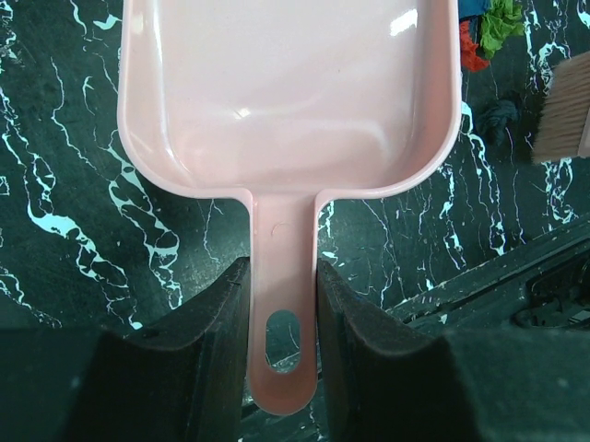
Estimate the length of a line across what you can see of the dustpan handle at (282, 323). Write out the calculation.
Actual size ≈ 8.1 cm
Opposite edges: (282, 194), (282, 414)
Size in pixels = 414 - 194 = 220 px
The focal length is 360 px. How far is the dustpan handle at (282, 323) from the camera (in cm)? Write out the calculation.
Depth = focal length × actual size / size in pixels = 360 × 8.1 / 220 = 13.3 cm
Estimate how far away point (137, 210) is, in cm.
27.8
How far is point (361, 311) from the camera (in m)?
0.090
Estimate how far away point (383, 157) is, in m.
0.167
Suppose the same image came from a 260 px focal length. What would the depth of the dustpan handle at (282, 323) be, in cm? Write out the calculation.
Depth = focal length × actual size / size in pixels = 260 × 8.1 / 220 = 9.6 cm
